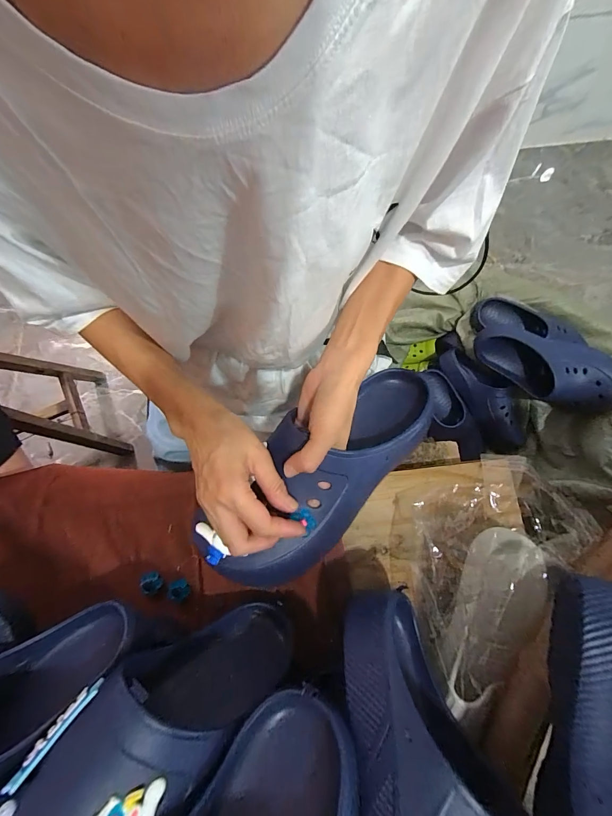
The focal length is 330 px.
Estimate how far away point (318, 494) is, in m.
0.305
